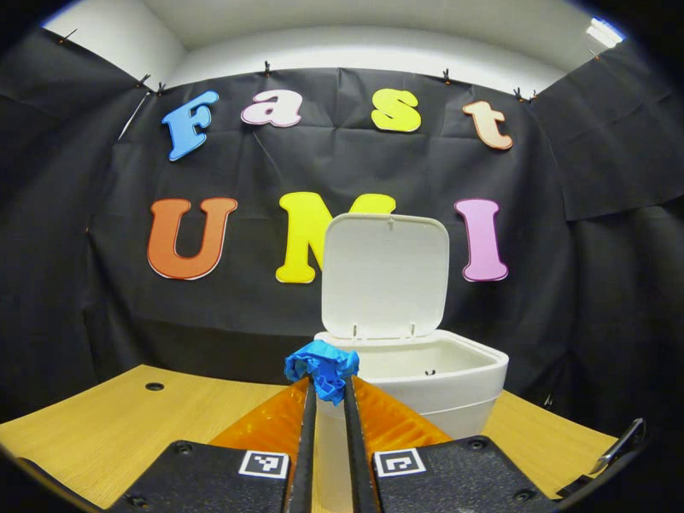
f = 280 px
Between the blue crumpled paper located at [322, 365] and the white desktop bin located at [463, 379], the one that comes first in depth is the blue crumpled paper.
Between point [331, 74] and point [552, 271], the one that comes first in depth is point [552, 271].
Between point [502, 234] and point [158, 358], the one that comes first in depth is point [158, 358].
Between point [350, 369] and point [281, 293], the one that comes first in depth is point [350, 369].
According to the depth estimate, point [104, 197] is 0.64 m from the camera.
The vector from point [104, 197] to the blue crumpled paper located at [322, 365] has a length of 0.99 m.
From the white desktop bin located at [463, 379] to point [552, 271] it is 0.77 m.
